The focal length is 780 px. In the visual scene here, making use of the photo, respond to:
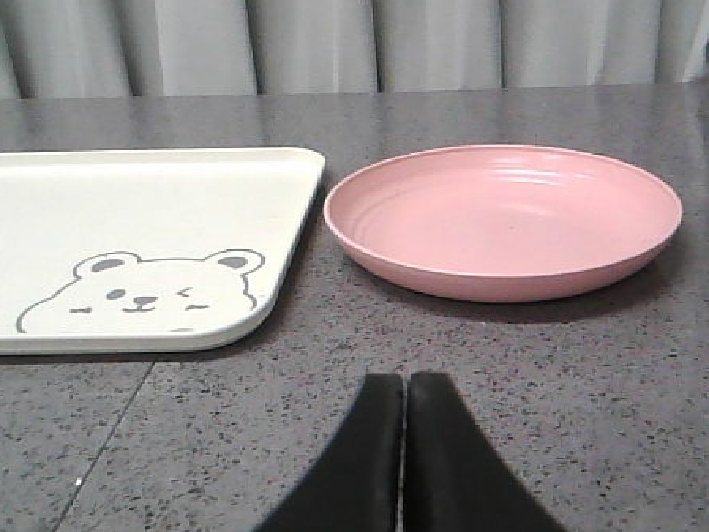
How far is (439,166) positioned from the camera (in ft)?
1.706

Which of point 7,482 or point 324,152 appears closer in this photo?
point 7,482

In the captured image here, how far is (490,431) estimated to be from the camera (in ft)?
0.989

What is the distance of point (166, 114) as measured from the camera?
2.511ft

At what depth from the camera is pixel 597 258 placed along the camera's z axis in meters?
0.410

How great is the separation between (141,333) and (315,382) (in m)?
0.083

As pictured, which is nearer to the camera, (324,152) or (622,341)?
(622,341)

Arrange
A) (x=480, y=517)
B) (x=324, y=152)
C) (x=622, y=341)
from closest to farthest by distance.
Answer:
(x=480, y=517) → (x=622, y=341) → (x=324, y=152)

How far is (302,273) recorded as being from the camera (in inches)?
16.89

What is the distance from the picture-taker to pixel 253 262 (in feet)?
1.436

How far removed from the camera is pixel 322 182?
0.559 m

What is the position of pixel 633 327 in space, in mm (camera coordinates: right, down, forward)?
(130, 29, 361)

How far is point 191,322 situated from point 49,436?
84 mm

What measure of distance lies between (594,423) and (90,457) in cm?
19.1

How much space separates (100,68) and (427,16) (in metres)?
0.343

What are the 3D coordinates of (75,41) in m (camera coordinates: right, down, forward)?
(-0.285, -0.231, 0.823)

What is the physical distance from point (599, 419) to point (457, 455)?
0.230 meters

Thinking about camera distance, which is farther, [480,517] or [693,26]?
[693,26]

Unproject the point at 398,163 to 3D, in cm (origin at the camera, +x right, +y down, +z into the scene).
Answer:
(2.9, -6.7, 50.9)

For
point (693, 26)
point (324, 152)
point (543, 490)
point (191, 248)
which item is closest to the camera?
point (543, 490)

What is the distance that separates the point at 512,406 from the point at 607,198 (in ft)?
0.662

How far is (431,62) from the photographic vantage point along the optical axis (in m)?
0.809

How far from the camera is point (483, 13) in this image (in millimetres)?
767
